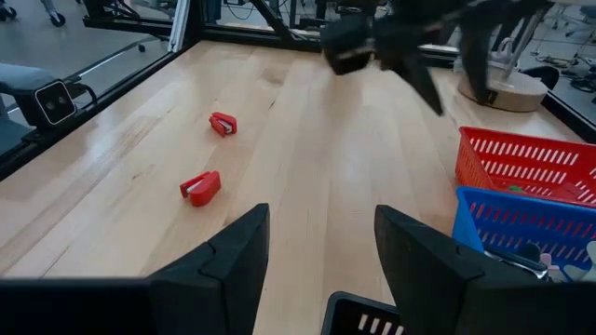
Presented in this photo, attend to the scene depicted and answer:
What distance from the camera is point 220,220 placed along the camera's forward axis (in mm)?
278

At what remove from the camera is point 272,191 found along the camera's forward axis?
1.034 feet

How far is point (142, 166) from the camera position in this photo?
33.1cm

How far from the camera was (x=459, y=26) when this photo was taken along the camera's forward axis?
262 millimetres

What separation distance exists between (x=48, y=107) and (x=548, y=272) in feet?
1.673

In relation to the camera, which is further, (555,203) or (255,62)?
(255,62)

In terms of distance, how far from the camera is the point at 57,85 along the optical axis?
351mm

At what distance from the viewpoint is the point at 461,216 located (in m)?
0.240

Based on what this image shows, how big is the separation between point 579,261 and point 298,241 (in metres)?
0.247

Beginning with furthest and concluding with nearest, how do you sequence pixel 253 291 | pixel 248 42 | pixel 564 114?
pixel 248 42, pixel 564 114, pixel 253 291

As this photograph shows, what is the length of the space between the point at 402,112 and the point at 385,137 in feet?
0.318

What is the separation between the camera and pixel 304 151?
378 millimetres

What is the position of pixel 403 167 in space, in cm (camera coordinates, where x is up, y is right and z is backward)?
(0.0, 13.2, -36.7)

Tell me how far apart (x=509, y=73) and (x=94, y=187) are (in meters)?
0.673

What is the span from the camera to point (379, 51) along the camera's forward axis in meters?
0.270

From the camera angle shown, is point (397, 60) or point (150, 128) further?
point (150, 128)

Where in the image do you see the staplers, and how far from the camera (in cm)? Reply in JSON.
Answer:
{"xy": [201, 186], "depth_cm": 28.9}

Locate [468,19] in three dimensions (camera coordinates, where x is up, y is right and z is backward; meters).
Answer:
(0.125, 0.147, -0.253)
